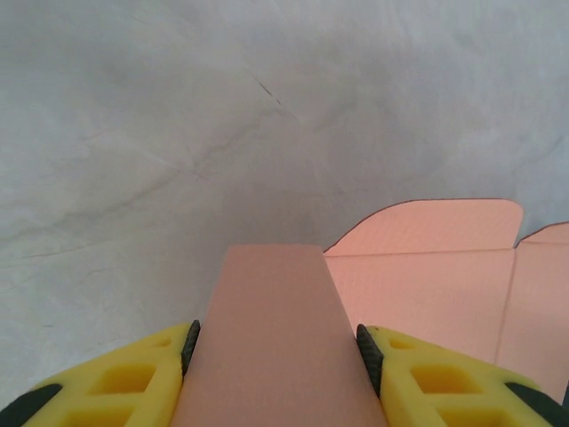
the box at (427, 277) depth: 6.6 in
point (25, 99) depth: 6.6 in
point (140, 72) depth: 7.4 in
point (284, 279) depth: 4.3 in
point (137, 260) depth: 7.8 in
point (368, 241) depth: 6.1 in
